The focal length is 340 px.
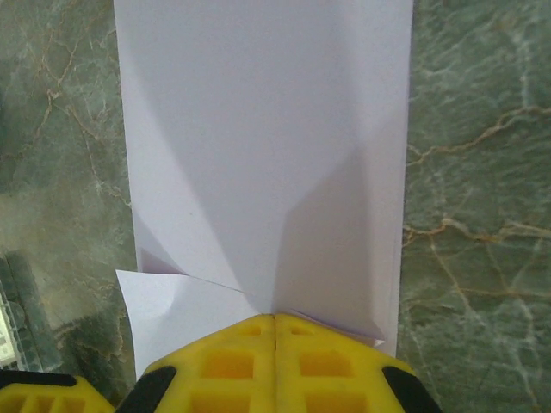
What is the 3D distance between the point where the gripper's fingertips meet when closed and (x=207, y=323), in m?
0.030

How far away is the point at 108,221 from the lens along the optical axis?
0.141m

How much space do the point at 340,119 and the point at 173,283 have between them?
8.3 cm

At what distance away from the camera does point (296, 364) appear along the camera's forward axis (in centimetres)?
6.5

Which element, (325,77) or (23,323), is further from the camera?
(23,323)

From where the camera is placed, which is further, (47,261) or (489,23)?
(47,261)

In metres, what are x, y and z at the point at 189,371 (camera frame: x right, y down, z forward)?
(-0.017, 0.031, 0.063)

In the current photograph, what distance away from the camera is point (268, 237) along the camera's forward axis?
90 mm

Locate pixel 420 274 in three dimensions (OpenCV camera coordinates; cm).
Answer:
(2.9, 1.5, 6.8)

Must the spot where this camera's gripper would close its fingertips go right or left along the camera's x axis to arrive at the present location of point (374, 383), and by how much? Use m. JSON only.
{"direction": "right", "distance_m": 0.017}

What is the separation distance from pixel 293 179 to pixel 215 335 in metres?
0.041

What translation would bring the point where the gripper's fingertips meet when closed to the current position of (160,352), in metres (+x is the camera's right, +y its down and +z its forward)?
(-0.047, 0.023, 0.037)

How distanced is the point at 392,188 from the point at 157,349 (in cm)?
11.3

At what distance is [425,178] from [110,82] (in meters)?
0.114

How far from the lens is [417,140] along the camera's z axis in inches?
2.54

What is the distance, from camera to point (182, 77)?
3.93 inches

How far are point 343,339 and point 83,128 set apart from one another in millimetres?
132

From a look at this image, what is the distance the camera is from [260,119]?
8.5cm

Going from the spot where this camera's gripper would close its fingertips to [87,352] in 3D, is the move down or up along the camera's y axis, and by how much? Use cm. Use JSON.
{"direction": "down", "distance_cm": 4.4}

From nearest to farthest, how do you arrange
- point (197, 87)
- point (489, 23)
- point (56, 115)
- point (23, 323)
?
point (489, 23), point (197, 87), point (56, 115), point (23, 323)

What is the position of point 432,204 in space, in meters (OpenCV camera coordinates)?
(0.030, 0.000, 0.065)

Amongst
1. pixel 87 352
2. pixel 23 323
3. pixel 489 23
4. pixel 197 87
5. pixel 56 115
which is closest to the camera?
pixel 489 23

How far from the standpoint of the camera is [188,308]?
11.6 cm

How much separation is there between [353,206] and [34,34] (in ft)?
0.559

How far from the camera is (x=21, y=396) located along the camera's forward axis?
14.8cm

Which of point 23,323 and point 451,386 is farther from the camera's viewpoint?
point 23,323

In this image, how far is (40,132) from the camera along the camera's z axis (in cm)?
16.8
